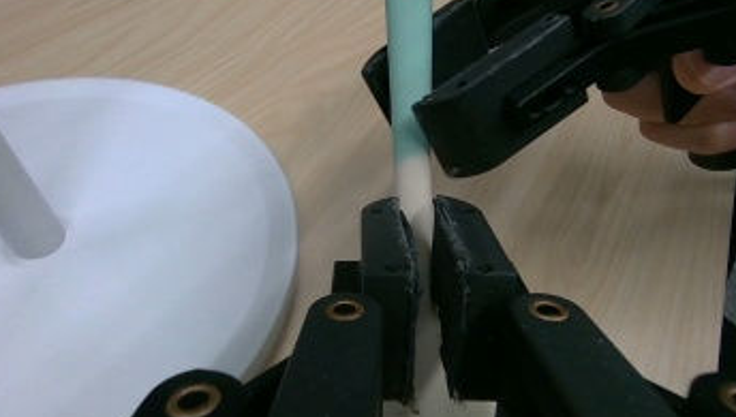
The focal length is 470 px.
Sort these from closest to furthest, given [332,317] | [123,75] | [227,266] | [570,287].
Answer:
[332,317]
[227,266]
[570,287]
[123,75]

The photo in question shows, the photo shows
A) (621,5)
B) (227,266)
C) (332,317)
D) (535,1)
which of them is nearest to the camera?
(332,317)

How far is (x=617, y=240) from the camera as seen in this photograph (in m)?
0.237

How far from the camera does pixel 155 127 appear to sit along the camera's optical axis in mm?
239

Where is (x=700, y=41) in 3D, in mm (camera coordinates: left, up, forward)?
(-75, 38, 102)

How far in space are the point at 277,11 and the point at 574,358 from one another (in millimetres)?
334

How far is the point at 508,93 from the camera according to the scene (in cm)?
10.8

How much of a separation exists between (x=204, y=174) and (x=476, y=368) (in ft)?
0.584

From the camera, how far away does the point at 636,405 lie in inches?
2.09

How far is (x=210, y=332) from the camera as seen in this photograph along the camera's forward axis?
0.176m

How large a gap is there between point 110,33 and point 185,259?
195mm

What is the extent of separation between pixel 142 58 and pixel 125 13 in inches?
2.14

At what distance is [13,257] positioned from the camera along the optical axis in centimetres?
18.7

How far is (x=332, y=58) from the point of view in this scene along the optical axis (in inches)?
12.15

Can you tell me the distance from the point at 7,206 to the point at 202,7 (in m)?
0.218

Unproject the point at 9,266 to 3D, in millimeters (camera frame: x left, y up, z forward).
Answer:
(141, -23, 184)

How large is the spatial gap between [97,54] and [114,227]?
0.146 meters

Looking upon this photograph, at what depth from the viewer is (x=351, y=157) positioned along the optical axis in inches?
10.04

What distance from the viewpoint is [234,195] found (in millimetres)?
218

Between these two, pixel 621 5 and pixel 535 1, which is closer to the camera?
pixel 621 5

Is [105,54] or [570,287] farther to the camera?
[105,54]

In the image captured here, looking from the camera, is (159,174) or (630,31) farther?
(159,174)

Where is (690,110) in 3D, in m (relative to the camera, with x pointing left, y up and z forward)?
(-0.113, 0.035, 0.159)
